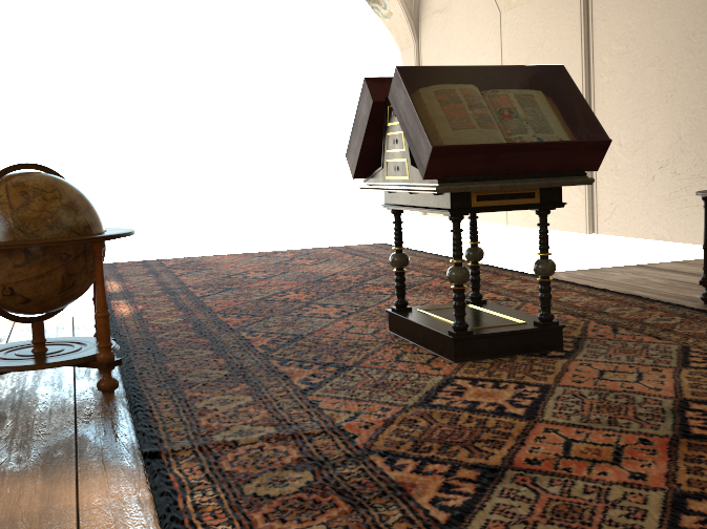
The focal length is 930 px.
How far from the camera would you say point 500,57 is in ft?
59.7

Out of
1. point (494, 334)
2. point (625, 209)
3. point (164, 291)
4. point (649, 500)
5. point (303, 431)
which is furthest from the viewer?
point (625, 209)

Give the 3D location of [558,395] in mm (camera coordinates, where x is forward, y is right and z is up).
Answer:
(5089, 1127, -719)

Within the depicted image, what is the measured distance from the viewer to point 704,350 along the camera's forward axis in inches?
238

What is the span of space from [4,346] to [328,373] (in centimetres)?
218

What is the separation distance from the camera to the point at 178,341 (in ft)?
24.1

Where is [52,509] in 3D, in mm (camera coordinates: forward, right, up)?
(3856, -1219, -993)

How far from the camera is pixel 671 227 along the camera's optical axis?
13.5 metres

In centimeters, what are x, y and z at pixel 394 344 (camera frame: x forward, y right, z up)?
(677, 30, -58)

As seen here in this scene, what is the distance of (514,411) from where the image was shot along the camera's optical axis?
15.8ft

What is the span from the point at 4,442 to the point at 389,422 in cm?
197

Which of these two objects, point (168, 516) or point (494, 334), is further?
point (494, 334)

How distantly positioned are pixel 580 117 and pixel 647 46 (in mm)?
8516

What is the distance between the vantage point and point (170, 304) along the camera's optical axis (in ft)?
30.9

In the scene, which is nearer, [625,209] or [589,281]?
[589,281]

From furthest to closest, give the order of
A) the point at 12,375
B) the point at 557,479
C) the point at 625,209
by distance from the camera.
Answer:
1. the point at 625,209
2. the point at 12,375
3. the point at 557,479

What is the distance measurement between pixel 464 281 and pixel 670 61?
8689 mm

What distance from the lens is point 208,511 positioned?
12.0ft

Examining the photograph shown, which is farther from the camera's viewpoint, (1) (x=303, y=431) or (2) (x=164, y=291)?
(2) (x=164, y=291)

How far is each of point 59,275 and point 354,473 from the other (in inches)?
103

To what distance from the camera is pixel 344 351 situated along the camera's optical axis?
6635 mm

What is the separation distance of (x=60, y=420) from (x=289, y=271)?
6749 mm

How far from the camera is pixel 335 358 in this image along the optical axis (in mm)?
6397
